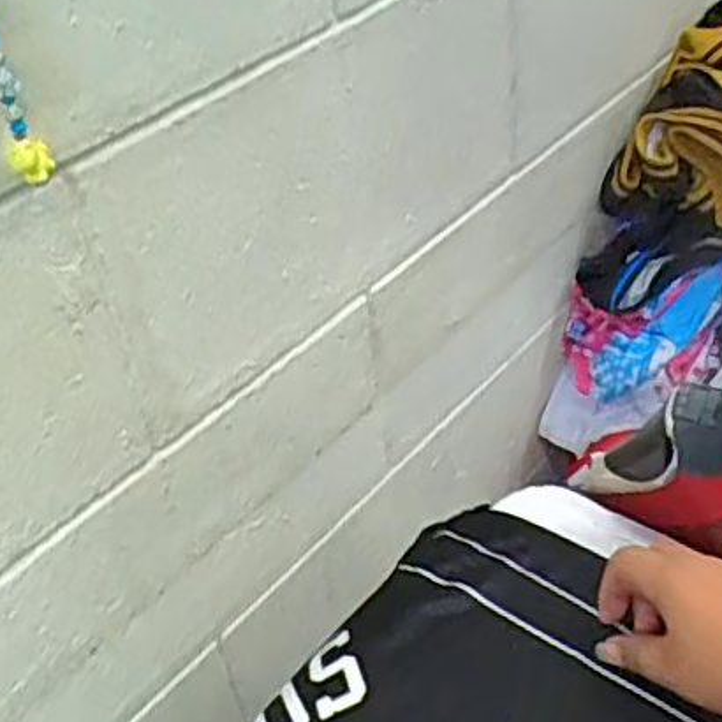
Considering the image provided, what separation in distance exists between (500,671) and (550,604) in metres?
0.051

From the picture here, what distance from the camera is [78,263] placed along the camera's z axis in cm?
53.0

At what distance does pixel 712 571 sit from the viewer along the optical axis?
1.624ft

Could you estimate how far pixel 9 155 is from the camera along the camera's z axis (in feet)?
1.535

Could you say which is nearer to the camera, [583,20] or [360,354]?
[360,354]

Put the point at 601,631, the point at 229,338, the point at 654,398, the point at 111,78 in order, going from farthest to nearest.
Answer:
1. the point at 654,398
2. the point at 229,338
3. the point at 601,631
4. the point at 111,78

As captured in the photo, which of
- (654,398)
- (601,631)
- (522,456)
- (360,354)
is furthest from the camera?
(522,456)

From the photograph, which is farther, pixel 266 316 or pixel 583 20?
pixel 583 20

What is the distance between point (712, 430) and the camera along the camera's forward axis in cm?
56.6

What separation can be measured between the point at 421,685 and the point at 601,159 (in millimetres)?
597

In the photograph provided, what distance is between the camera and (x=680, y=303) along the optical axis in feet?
3.199

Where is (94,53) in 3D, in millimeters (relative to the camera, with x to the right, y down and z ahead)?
(-134, -154, 492)

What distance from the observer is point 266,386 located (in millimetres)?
692

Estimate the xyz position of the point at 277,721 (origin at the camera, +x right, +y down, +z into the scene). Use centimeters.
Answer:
(-4.6, 19.9, 54.9)

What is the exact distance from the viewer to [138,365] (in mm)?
594

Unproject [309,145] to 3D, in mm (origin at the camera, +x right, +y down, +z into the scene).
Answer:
(-34, -141, 640)

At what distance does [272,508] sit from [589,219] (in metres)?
0.461

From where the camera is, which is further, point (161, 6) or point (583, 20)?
point (583, 20)

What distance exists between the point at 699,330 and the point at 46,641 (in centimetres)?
65.8

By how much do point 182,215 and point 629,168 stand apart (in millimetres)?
549

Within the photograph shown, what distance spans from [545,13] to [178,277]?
657 mm

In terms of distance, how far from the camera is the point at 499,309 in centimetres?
95.8

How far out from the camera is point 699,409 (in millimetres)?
580
